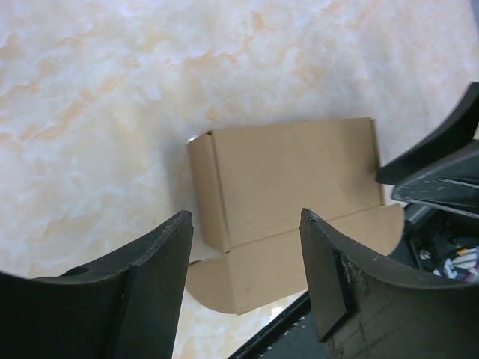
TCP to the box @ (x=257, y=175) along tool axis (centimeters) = 6.9
